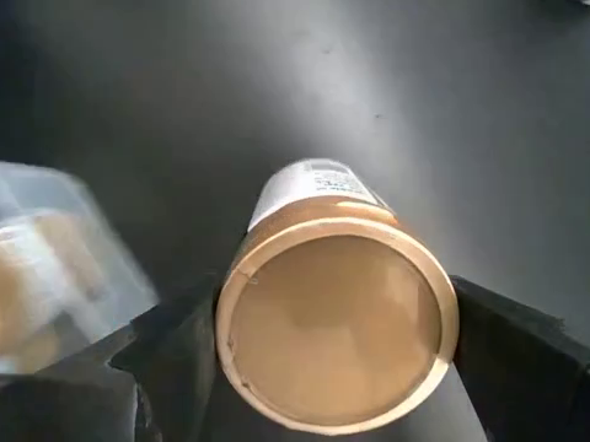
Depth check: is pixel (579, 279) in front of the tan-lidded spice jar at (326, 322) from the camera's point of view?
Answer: No
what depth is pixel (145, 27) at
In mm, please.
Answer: ~241 mm
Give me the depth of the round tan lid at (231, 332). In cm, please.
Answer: ~9 cm
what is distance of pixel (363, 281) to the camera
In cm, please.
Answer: ~9 cm
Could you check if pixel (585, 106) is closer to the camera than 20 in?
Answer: Yes
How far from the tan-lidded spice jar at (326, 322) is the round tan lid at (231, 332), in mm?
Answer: ~23 mm
